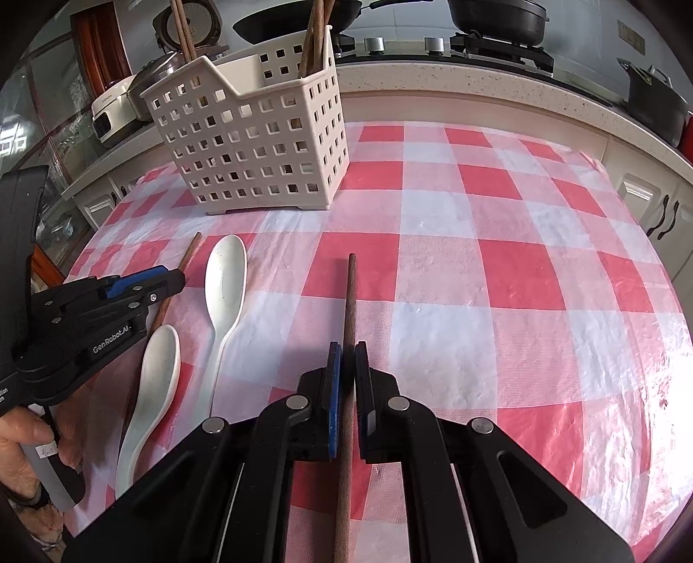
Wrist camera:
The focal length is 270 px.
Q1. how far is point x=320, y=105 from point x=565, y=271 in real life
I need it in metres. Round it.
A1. 0.21 meters

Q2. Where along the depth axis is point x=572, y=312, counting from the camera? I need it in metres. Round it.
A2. 0.12 meters

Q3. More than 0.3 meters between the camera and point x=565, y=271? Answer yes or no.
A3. No

